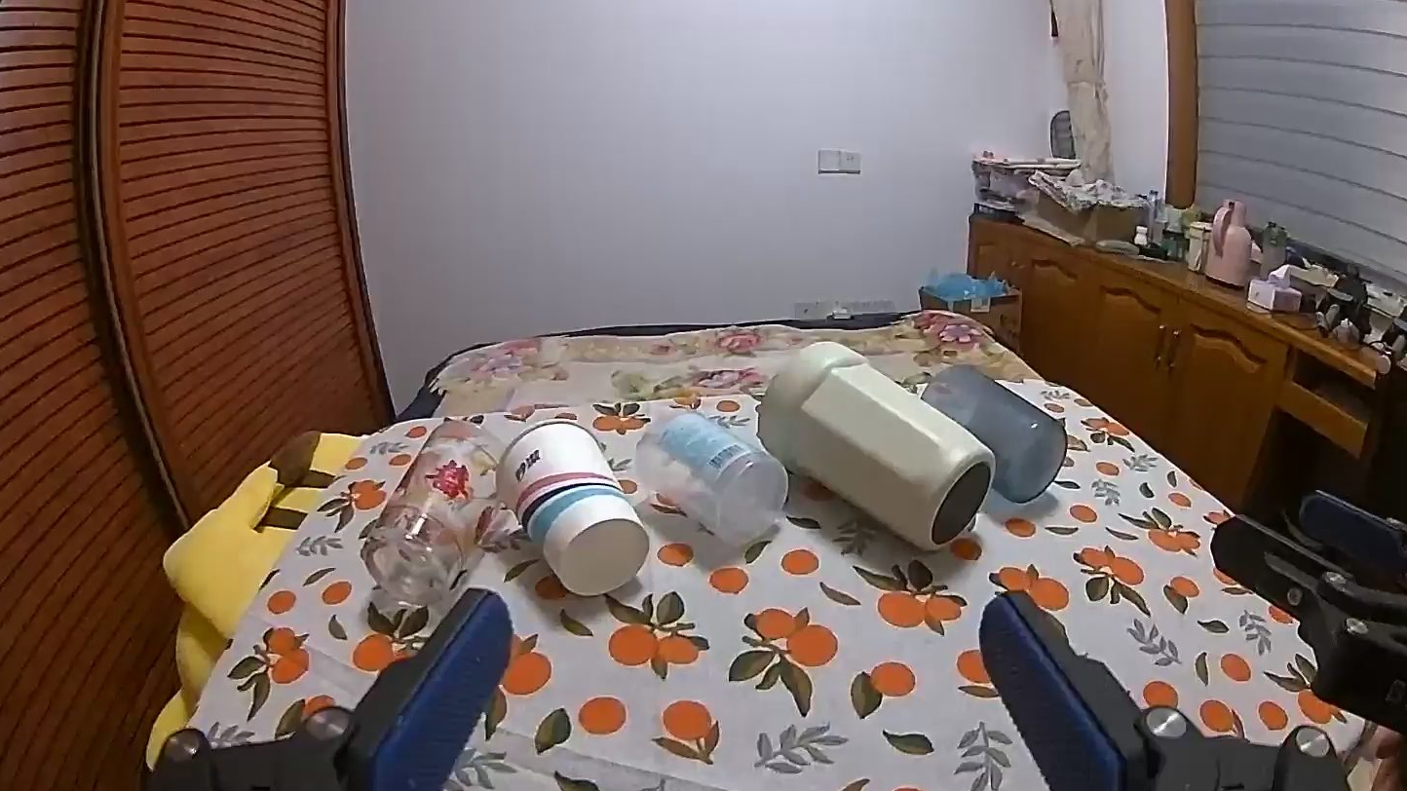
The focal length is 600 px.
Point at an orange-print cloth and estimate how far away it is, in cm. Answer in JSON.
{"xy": [754, 756], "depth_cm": 21.5}
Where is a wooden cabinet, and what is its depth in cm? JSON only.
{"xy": [1181, 348], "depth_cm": 128.6}
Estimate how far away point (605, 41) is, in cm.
177.0
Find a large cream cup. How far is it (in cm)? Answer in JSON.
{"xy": [876, 444], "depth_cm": 32.6}
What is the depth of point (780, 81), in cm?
195.2
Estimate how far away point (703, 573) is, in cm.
32.1
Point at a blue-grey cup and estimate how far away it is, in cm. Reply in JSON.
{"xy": [1003, 430], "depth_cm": 36.5}
